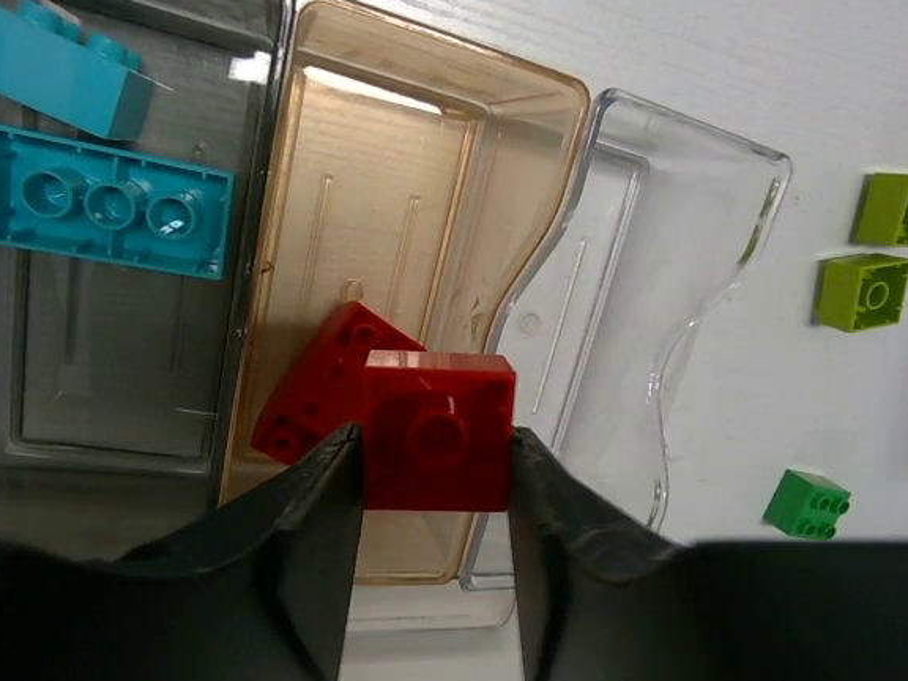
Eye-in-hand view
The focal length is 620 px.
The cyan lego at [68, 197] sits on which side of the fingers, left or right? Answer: left
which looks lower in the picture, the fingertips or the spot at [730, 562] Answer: the spot at [730, 562]
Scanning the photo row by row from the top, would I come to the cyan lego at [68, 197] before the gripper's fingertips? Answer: yes
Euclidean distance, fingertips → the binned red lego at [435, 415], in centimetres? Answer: 2.1
